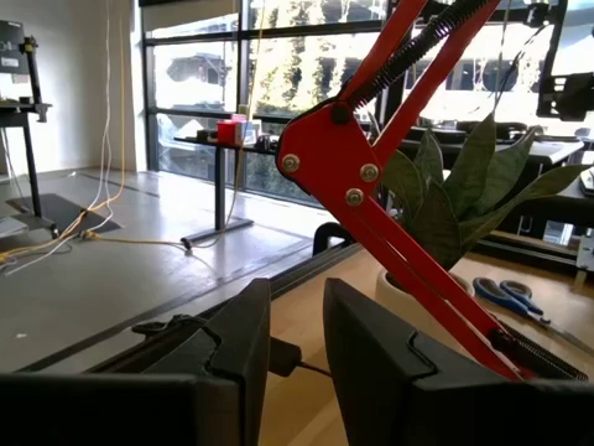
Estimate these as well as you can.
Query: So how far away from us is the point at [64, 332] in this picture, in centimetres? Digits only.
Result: 172
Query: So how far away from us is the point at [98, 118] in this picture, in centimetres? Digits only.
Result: 446
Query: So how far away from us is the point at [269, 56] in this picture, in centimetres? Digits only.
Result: 362
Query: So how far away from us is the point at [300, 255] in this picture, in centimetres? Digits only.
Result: 279
